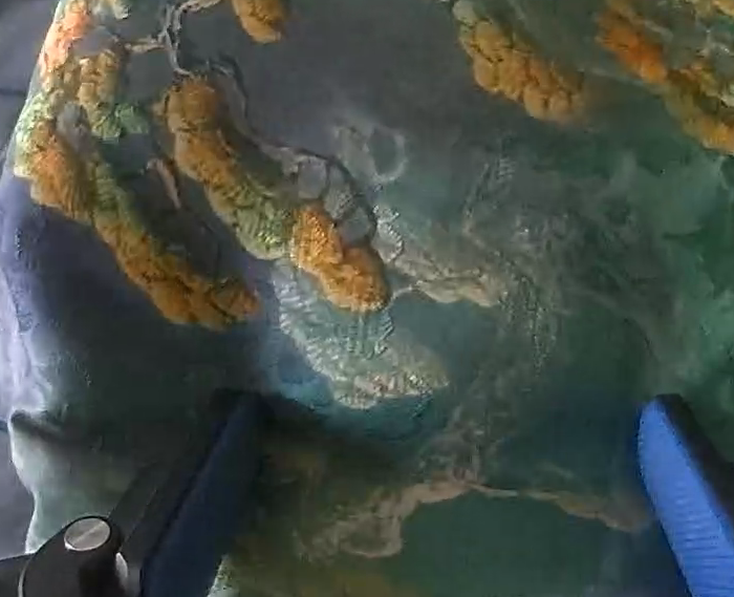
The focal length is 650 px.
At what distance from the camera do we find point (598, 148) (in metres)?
0.10

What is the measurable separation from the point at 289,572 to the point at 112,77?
0.09 m

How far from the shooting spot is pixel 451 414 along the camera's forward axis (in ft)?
0.33

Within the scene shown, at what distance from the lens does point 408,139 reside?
0.10m

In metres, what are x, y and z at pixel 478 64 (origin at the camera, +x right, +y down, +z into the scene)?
(0.019, -0.041, 0.107)

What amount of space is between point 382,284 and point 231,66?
4.7cm

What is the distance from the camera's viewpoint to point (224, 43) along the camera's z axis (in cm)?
11.0

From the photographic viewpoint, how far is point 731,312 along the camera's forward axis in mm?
99

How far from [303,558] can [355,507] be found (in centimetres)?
1.2

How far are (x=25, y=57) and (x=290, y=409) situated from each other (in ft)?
0.50

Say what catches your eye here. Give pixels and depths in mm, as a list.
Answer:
- garment [555, 197]: 103 mm

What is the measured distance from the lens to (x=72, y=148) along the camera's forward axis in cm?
10.6

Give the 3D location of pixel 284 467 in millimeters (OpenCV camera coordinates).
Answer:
(-13, 27, 100)

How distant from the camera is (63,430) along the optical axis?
102 mm

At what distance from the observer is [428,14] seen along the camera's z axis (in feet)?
0.36
